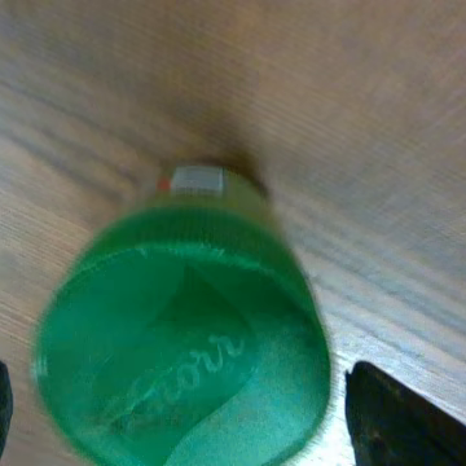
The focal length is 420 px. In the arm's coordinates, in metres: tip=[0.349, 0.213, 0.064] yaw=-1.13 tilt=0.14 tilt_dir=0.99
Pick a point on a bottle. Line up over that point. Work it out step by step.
Bottle: pixel (183, 368)
Going straight down, the gripper lands at: (171, 385)
Gap right in the picture ≈ 0.003 m
Gap up in the picture ≈ 0.011 m
Picture right, in the arm's axes = (cos(yaw), sin(yaw)) = (cos(-1.13), sin(-1.13)) = (0.427, -0.904)
Picture up, in the arm's axes = (-sin(yaw), cos(yaw)) = (0.904, 0.427)
Move = gap right * picture right + gap up * picture up = 0.003 * (0.427, -0.904) + 0.011 * (0.904, 0.427) = (0.011, 0.002) m
Goal = tip + move = (0.349, 0.213) + (0.011, 0.002) = (0.360, 0.215) m
Length of the move = sqrt(0.011^2 + 0.002^2) = 0.011 m
Lined up to begin with (within 0.02 m)? 0.011 < 0.02, so yes
